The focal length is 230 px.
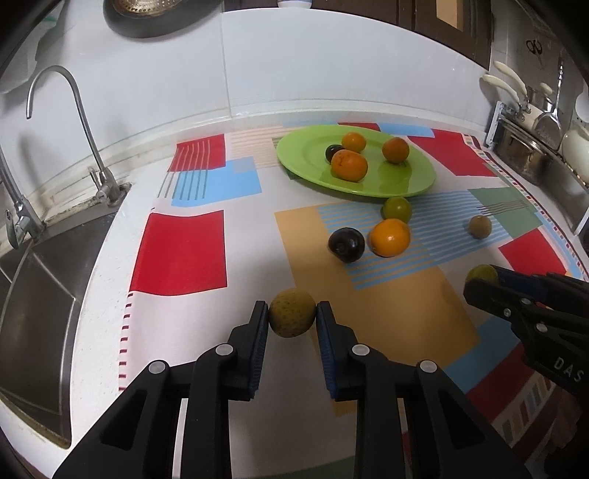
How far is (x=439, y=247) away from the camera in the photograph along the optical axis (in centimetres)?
18.3

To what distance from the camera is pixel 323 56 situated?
278 millimetres

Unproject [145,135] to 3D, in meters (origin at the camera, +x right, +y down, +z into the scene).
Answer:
(-0.261, -0.205, 0.303)

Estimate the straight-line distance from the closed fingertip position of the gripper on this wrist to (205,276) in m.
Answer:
0.08

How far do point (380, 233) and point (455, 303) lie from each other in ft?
0.29

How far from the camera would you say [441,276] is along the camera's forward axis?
0.529ft

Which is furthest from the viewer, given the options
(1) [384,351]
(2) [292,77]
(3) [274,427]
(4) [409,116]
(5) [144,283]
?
(4) [409,116]

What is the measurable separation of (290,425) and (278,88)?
43.0 centimetres

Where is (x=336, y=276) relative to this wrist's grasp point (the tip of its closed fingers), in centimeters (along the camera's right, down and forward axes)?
(3.4, -1.5, 3.6)

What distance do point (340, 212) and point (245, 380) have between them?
0.593 ft

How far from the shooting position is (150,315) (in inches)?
5.36

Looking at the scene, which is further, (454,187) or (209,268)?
(454,187)

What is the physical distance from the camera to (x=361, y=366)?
2.71 inches

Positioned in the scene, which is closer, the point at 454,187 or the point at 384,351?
the point at 384,351

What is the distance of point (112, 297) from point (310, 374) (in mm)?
177

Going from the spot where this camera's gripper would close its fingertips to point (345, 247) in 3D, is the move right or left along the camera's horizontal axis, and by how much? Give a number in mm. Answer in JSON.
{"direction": "right", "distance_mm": 39}

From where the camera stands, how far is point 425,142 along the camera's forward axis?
1.196ft

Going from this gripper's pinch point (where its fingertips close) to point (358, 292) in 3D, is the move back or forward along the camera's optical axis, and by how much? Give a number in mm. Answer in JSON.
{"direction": "forward", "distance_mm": 26}

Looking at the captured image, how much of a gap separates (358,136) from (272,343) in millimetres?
284

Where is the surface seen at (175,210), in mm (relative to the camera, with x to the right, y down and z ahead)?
(-125, -43, 217)

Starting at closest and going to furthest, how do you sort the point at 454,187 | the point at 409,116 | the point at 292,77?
the point at 454,187 → the point at 292,77 → the point at 409,116

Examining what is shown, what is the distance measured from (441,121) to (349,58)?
0.28 m

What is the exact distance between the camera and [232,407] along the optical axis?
4.14 inches

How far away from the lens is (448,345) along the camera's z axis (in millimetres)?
123

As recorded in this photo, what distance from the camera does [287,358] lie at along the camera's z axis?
12.7 centimetres

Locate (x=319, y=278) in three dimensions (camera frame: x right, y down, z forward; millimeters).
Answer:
(20, 21, 165)

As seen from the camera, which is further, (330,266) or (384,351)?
(330,266)
